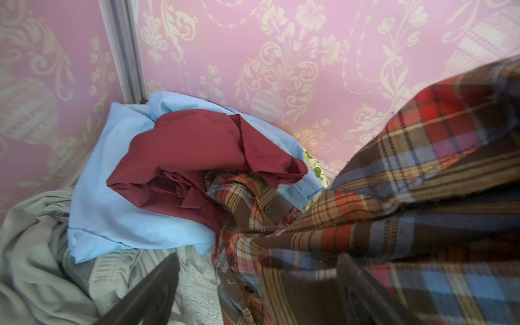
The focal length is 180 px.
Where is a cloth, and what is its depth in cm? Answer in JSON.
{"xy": [206, 150], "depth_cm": 28.0}
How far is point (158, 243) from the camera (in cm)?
26.3
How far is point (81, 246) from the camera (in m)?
0.220
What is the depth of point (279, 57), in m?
0.367
